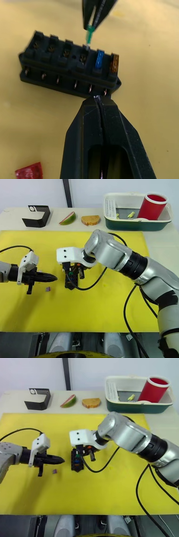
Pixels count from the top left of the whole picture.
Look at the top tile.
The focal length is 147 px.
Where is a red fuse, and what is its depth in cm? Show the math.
Pixel: (29, 172)
Opposite edges: (16, 170), (41, 170)
Apparent size = 41 − 16 = 25 px
Actual size ≈ 1.8 cm
Distance = focal length × actual size / apparent size = 147 × 1.8 / 25 = 10.6 cm
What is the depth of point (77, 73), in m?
0.134
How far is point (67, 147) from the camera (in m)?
0.060
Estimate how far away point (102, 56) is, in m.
0.139
